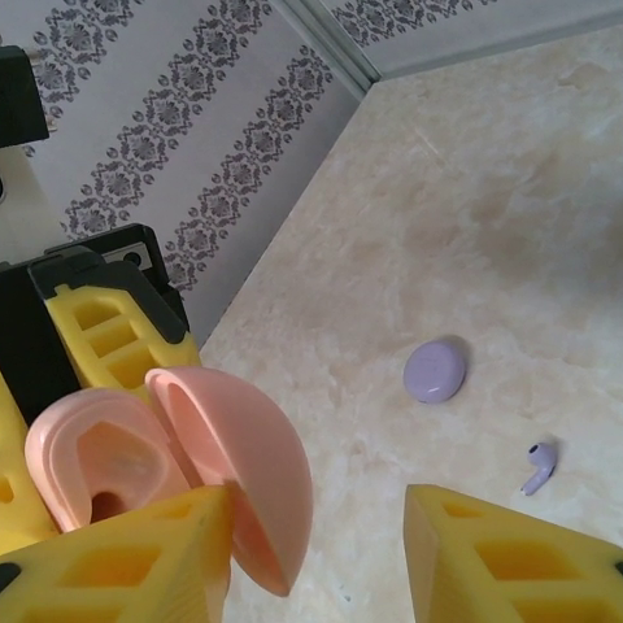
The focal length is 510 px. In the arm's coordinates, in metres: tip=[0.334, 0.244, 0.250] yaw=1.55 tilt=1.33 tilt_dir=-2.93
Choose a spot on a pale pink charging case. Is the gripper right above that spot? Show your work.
Pale pink charging case: pixel (109, 454)
Where the gripper would land: (319, 509)
Offset right in the image ≈ -0.022 m
Offset up in the image ≈ 0.007 m
Image right, in the arm's axes = (cos(yaw), sin(yaw)) = (cos(1.55), sin(1.55)) = (0.021, 1.000)
Image up, in the arm's axes = (-sin(yaw), cos(yaw)) = (-1.000, 0.021)
Move = offset right * image right + offset up * image up = -0.022 * (0.021, 1.000) + 0.007 * (-1.000, 0.021) = (-0.007, -0.022) m
New position = tip + move = (0.334, 0.244) + (-0.007, -0.022) = (0.327, 0.222) m
Distance to move = sqrt((-0.007)^2 + (-0.022)^2) = 0.023 m
Lined up (within 0.02 m)? 0.023 >= 0.02, so no
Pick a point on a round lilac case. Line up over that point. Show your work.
Round lilac case: pixel (435, 369)
Where the gripper would land: (319, 509)
Offset right in the image ≈ -0.076 m (measured parallel to the ground, though from here the point appears right of the landing spot)
Offset up in the image ≈ 0.200 m
Image right, in the arm's axes = (cos(yaw), sin(yaw)) = (cos(1.55), sin(1.55)) = (0.021, 1.000)
Image up, in the arm's axes = (-sin(yaw), cos(yaw)) = (-1.000, 0.021)
Move = offset right * image right + offset up * image up = -0.076 * (0.021, 1.000) + 0.200 * (-1.000, 0.021) = (-0.202, -0.072) m
New position = tip + move = (0.334, 0.244) + (-0.202, -0.072) = (0.132, 0.172) m
Distance to move = sqrt((-0.202)^2 + (-0.072)^2) = 0.214 m
Lined up before moving (within 0.02 m)? 0.214 >= 0.02, so no
